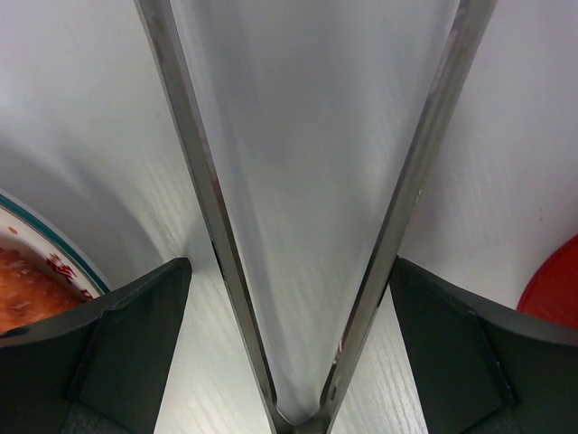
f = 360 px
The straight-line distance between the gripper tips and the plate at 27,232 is 10.0 cm.
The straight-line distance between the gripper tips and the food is 9.8 cm.
